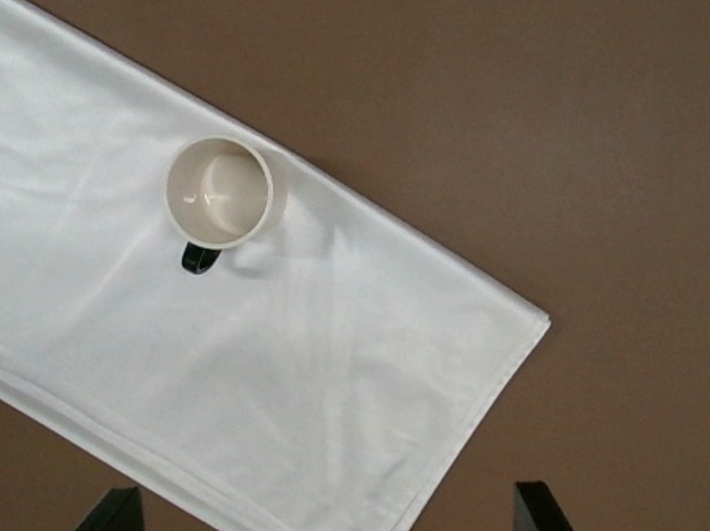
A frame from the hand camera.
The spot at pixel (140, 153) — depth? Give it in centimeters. 61.6
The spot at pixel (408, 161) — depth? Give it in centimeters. 59.2
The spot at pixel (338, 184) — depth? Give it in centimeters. 59.7
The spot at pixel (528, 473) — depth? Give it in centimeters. 60.6
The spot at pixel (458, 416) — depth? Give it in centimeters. 60.6
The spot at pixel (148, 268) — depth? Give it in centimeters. 62.4
